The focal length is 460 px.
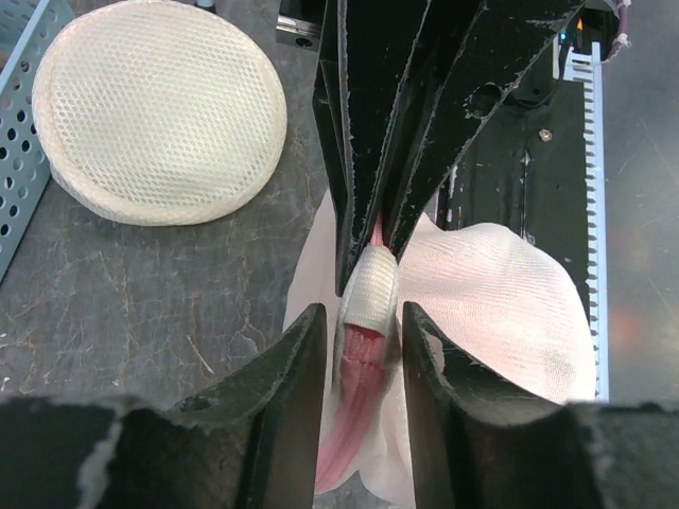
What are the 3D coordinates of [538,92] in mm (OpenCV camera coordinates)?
(172, -140, 385)

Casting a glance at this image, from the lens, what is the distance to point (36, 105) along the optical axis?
0.310m

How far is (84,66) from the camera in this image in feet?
1.040

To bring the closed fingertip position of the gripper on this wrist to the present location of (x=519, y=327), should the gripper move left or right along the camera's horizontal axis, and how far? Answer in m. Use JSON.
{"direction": "right", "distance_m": 0.067}

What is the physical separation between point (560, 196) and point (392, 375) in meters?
0.287

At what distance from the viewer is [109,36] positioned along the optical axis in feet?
1.055

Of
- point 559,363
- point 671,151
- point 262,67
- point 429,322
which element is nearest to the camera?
point 429,322

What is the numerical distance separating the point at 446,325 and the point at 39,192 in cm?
33.5

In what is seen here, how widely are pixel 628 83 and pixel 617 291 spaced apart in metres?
0.199

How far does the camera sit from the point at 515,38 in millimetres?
101

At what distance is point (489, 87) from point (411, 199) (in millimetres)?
38

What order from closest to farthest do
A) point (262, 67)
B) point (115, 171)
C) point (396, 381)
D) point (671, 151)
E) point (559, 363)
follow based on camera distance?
point (396, 381) → point (559, 363) → point (115, 171) → point (262, 67) → point (671, 151)

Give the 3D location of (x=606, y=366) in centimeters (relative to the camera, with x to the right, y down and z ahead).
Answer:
(19.5, 8.2, 32.1)

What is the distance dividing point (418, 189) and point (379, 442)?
9.4cm

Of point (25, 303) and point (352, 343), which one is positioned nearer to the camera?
point (352, 343)

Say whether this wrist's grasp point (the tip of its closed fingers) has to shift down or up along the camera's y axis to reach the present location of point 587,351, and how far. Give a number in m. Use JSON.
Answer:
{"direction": "down", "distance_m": 0.023}

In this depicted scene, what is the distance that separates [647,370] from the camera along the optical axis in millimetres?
319

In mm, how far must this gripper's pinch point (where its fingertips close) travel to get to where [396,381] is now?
25

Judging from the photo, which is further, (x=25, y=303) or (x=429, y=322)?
(x=25, y=303)

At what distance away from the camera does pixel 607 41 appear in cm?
41.1

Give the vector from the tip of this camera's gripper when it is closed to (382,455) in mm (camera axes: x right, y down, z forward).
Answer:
(8, 56, 22)

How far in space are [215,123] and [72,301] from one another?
16.7cm

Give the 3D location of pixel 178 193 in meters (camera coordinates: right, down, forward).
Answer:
(-0.111, -0.042, 0.326)

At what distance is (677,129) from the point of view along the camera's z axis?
382 millimetres

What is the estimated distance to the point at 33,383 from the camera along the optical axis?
328mm

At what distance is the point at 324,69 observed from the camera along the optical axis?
15.1 cm

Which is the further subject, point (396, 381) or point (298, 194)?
point (298, 194)
